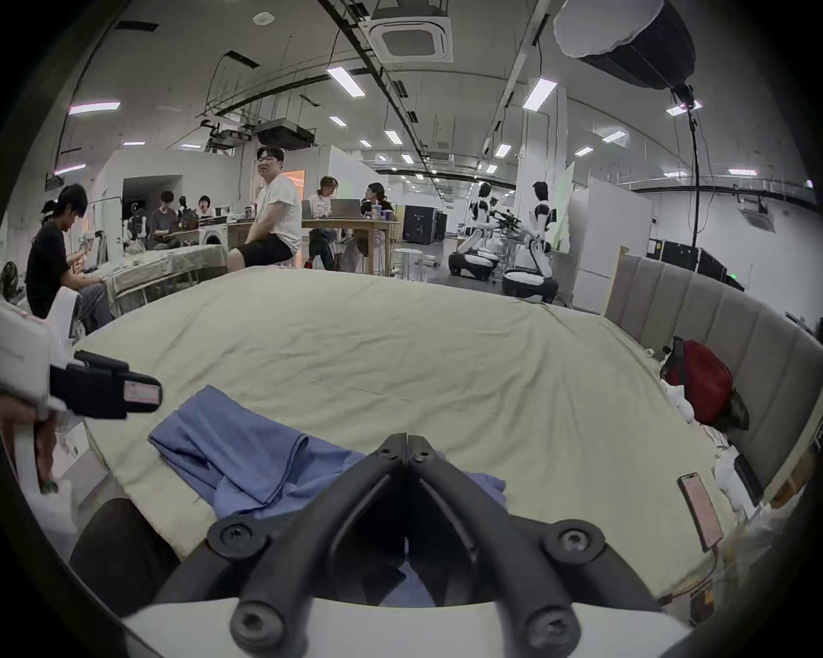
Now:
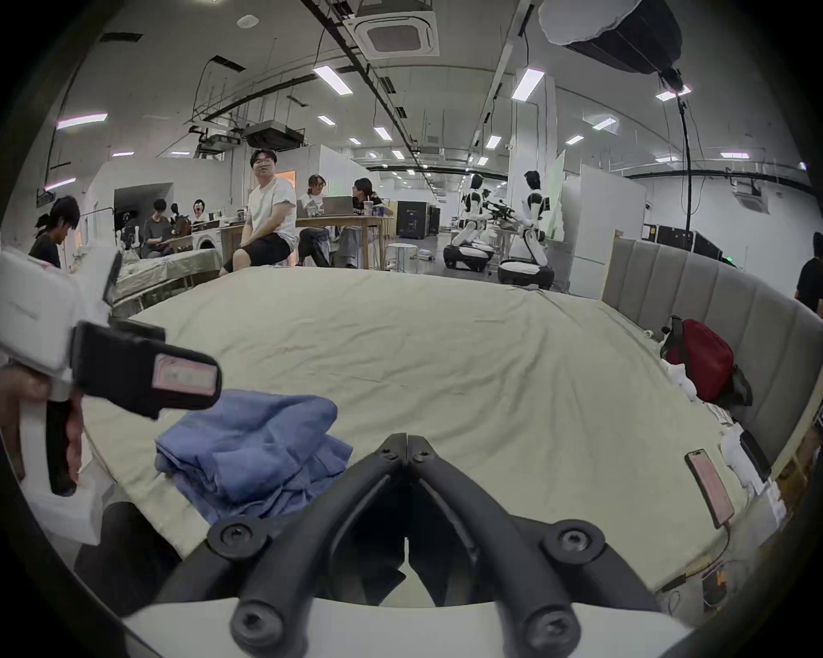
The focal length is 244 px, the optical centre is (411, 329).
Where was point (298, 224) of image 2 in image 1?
[305, 224]
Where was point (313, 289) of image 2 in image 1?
[318, 293]
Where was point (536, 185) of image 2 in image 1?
[544, 196]
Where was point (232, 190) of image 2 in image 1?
[241, 186]
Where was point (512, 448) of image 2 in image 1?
[508, 466]
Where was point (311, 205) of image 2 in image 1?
[319, 207]
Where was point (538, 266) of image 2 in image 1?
[542, 277]
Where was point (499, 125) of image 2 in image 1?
[509, 133]
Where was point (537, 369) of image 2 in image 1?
[537, 386]
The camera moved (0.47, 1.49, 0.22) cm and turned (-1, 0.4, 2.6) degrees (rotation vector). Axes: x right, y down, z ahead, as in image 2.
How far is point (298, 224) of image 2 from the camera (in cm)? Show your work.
In image 1: (305, 224)
Lens distortion: too large to triangulate
Depth ≈ 181.3 cm
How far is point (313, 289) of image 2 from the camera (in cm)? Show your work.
In image 1: (318, 293)
Lens distortion: small
Corrected for the turn = (318, 293) rotated by (1, -0.4, -2.6) degrees = (314, 293)
Disparity in y = 293 − 289 = 4 px, too small to triangulate
Depth ≈ 83.4 cm
